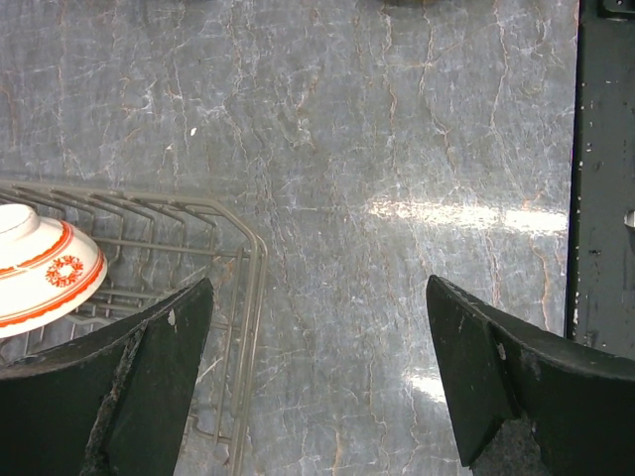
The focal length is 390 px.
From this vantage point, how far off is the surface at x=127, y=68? About 381 mm from the camera.
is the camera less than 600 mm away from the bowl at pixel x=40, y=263 yes
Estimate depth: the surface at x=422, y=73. It's about 366 mm away.
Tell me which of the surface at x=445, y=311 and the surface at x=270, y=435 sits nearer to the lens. The surface at x=445, y=311 is closest.
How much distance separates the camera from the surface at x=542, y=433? Somewhere near 71 mm.
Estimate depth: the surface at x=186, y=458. Roughly 330 mm from the viewpoint.
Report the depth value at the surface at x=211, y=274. Depth: 350 mm.
